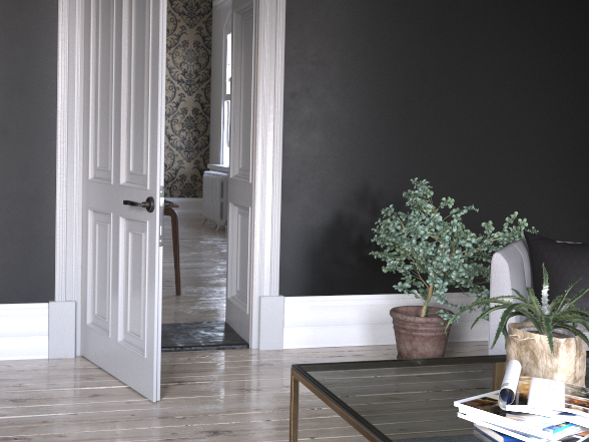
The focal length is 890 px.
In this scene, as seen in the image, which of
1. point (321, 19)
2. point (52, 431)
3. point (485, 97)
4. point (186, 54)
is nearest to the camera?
point (52, 431)

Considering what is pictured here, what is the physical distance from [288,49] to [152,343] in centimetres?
214

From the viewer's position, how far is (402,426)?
2430mm

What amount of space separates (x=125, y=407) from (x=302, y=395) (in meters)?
0.92

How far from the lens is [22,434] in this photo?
390cm

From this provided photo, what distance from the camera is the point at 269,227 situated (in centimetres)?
561

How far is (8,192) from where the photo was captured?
5.11m

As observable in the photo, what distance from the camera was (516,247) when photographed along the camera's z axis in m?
4.75

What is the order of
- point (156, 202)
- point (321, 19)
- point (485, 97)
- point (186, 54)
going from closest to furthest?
point (156, 202)
point (321, 19)
point (485, 97)
point (186, 54)

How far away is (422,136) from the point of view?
5.89m

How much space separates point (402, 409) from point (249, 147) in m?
3.46

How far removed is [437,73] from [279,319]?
1.91 metres

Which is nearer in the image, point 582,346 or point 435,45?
point 582,346

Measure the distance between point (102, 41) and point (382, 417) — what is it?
10.5 feet

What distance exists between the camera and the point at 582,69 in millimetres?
6211

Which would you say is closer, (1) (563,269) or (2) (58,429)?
(2) (58,429)

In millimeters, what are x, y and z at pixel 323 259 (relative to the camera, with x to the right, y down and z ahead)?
(181, 243, 5754)

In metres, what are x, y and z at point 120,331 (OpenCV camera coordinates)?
(-0.94, 0.60, 4.79)

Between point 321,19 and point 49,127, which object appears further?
point 321,19

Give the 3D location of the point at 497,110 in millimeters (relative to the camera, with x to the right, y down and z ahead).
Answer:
(1360, -743, 6038)

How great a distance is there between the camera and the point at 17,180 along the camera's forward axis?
5115 mm

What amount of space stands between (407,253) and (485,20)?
66.6 inches

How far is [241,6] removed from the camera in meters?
5.83
